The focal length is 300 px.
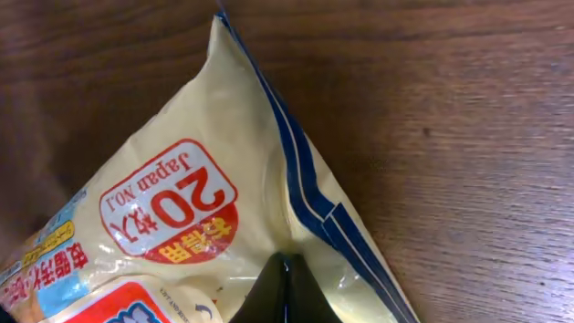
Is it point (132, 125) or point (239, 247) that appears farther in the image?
point (132, 125)

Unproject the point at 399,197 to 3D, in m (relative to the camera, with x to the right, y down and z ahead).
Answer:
(0.033, 0.011, 0.087)

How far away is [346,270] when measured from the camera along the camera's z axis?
3.57 inches

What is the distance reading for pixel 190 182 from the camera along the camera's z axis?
95 millimetres

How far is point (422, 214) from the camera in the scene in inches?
3.38

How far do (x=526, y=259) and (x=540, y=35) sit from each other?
0.184 ft

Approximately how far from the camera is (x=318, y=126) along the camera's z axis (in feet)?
0.299

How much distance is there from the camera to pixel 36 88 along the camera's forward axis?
5.70 inches

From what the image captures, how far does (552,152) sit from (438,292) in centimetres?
4.9

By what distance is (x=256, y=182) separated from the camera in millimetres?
92

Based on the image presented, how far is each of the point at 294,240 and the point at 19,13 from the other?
162 mm

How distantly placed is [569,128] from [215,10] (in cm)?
10.1

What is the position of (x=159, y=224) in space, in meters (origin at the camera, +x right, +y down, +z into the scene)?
(-0.042, 0.021, 0.098)

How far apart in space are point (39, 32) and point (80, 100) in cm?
3.6

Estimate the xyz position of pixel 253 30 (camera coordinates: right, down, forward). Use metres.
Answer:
(-0.011, -0.041, 0.092)

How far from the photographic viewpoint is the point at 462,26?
0.071 metres

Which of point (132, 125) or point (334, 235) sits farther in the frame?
point (132, 125)

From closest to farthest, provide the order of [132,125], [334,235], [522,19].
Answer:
[522,19] → [334,235] → [132,125]

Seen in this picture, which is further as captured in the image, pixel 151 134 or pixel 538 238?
pixel 151 134

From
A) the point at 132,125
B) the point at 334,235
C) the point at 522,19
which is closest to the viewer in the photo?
the point at 522,19

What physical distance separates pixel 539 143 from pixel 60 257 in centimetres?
15.3

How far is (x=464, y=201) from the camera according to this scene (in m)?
0.080

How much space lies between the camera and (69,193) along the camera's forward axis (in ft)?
0.514
